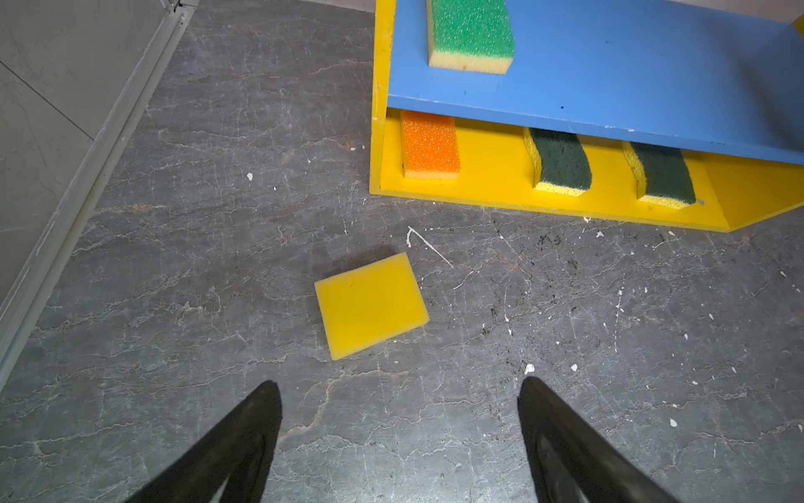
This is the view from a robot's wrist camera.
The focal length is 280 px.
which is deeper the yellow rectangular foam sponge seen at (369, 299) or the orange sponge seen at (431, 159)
the orange sponge
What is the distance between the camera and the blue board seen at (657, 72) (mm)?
~277 mm
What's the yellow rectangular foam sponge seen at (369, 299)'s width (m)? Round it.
~0.10 m
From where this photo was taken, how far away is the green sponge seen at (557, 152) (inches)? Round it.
~14 in
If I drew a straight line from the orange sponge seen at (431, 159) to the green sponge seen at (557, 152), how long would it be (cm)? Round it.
~17 cm
